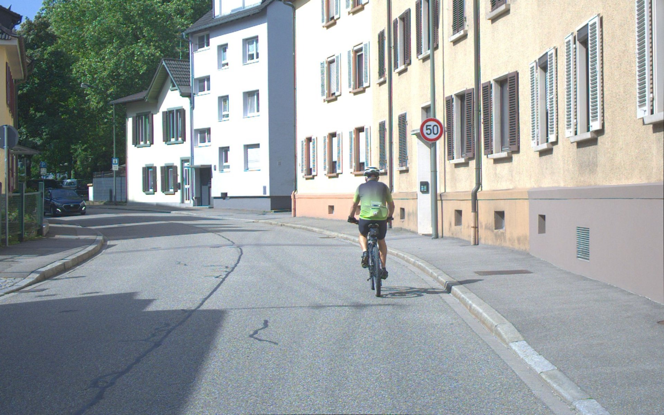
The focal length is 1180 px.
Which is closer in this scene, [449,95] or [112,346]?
[112,346]

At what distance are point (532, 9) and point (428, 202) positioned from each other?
33.5 ft

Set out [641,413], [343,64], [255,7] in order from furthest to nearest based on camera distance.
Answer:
1. [255,7]
2. [343,64]
3. [641,413]

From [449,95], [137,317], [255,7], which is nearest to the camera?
[137,317]

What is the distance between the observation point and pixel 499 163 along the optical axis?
24866mm

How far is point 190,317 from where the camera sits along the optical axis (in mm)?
13817

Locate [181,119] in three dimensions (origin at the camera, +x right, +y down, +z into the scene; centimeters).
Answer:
(-900, -501, 7162)

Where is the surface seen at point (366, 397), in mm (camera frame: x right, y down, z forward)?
(272, 1434, 8790)

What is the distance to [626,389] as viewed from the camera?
8781 millimetres

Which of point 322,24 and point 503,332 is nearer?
point 503,332

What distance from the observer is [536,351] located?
10.8 meters

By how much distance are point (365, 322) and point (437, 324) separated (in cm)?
82

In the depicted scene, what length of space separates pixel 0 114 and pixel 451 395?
96.0 feet

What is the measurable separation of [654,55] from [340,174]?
32.2 m

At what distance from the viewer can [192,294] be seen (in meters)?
16.9

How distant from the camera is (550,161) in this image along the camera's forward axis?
2096 centimetres

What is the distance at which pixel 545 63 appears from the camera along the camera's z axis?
69.5ft

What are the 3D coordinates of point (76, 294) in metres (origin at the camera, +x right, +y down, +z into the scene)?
(-3.96, 1.41, 18.54)

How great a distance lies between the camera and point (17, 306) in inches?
678

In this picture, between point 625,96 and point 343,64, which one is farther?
point 343,64

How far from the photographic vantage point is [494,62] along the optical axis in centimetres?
2513

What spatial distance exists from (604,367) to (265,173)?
53002 millimetres

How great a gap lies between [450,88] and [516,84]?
222 inches
